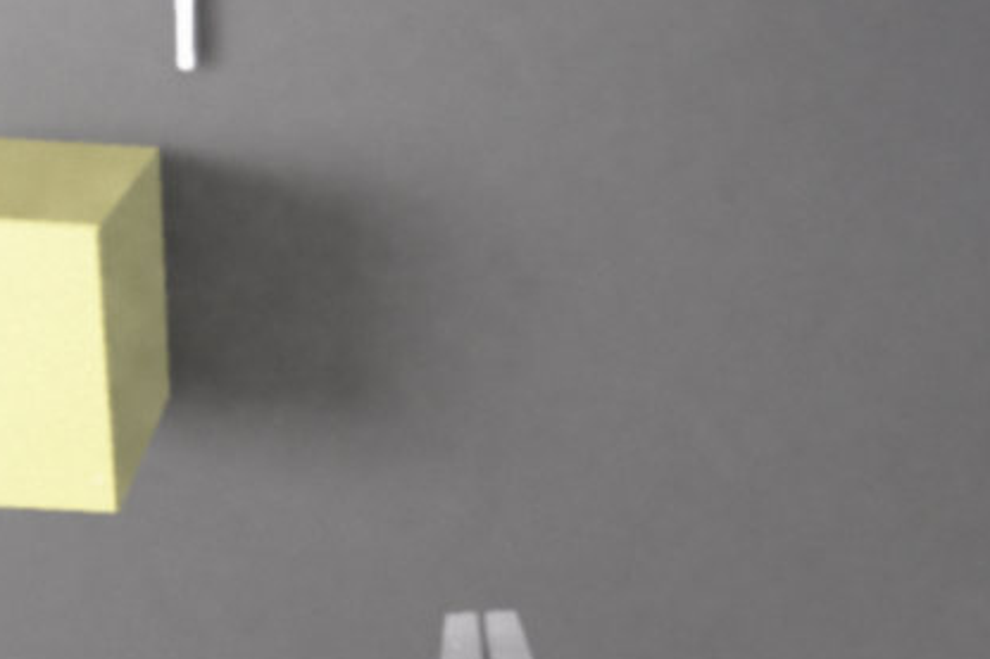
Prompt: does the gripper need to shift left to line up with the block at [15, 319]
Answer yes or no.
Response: Yes.

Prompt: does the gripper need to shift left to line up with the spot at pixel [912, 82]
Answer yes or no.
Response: No.

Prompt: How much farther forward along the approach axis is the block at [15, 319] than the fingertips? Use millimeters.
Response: 41

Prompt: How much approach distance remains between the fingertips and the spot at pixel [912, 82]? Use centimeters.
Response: 7.2

